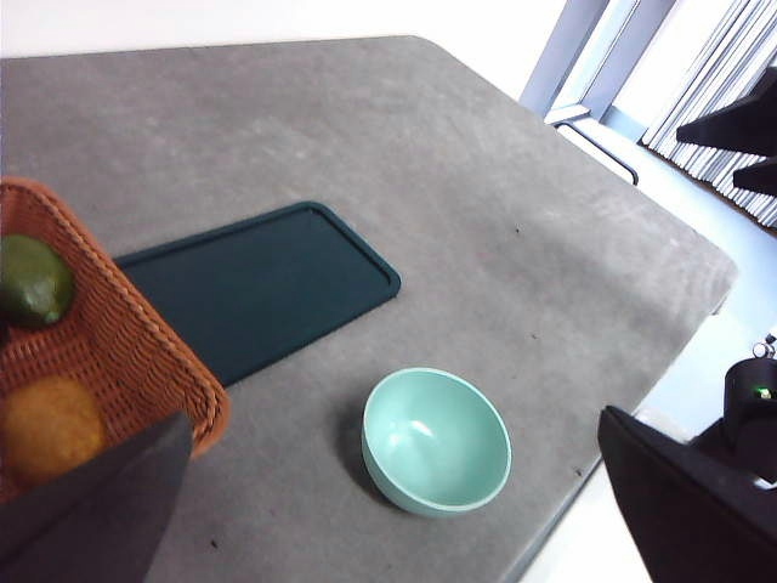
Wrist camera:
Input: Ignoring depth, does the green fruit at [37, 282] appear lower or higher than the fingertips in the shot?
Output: higher
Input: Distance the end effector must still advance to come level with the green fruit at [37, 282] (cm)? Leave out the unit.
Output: 26.3
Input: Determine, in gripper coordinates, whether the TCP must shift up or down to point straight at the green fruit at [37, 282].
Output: down
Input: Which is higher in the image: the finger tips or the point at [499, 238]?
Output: the point at [499, 238]
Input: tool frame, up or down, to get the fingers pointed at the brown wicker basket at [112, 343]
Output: down
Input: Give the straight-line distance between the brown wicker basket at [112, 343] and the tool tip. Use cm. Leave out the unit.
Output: 35.7
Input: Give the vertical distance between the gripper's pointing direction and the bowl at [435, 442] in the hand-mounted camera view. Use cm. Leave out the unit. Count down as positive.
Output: +21.2
